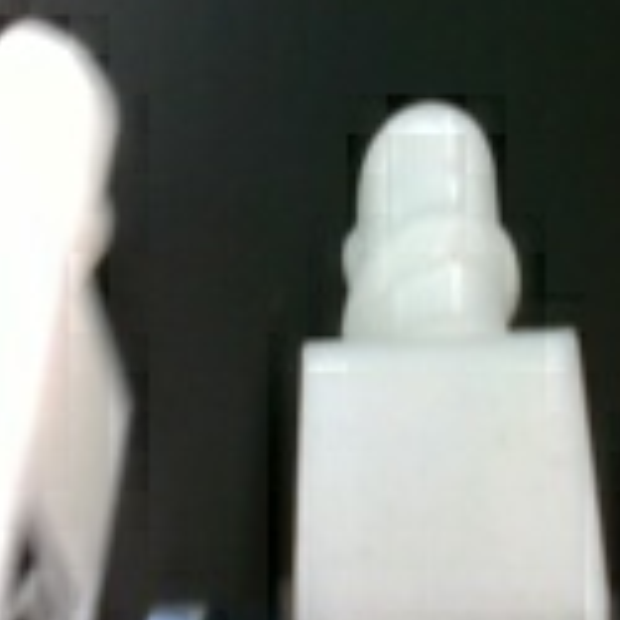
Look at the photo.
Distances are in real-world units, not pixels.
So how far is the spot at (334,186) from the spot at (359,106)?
About 0.5 inches.
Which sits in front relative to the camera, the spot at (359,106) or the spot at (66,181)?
The spot at (66,181).
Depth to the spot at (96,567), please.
About 4.9 inches.
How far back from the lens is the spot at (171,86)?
About 6.2 inches.
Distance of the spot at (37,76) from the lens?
About 5.0 inches.
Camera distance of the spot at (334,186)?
About 5.8 inches.
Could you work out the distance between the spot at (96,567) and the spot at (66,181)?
About 1.3 inches.
